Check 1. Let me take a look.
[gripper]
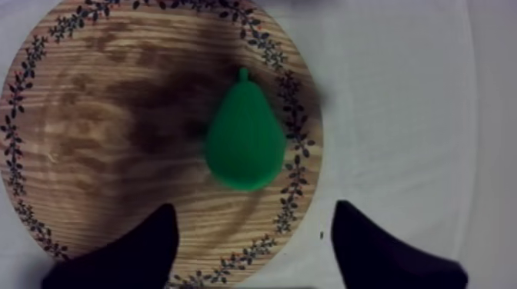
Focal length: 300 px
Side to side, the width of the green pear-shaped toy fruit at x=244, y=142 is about 55 mm.
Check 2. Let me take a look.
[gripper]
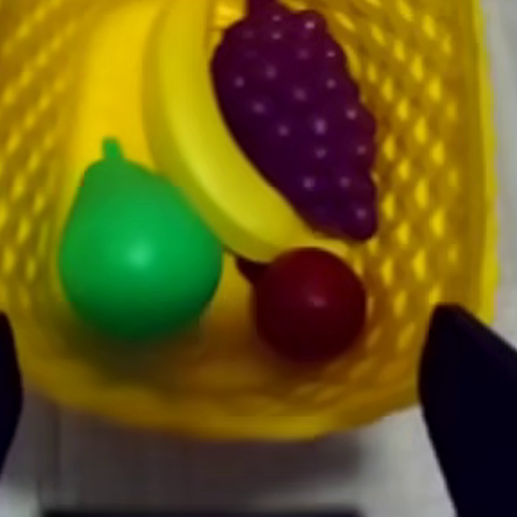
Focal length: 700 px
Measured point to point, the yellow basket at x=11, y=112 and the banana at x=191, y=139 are 80 mm apart.
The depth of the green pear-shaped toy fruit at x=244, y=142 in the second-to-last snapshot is 203 mm.
